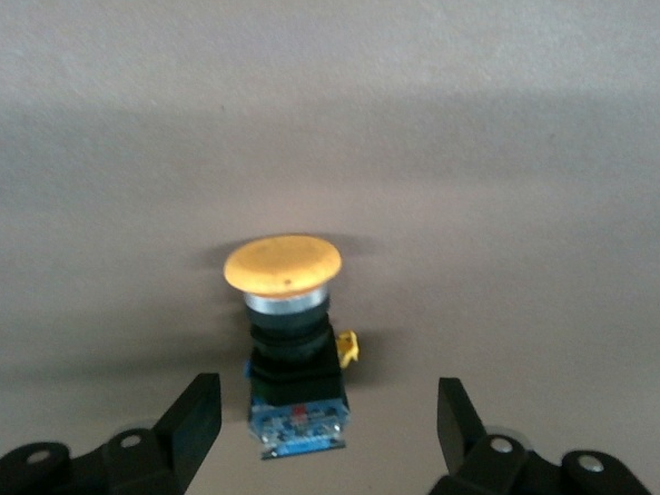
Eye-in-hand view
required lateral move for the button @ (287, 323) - left
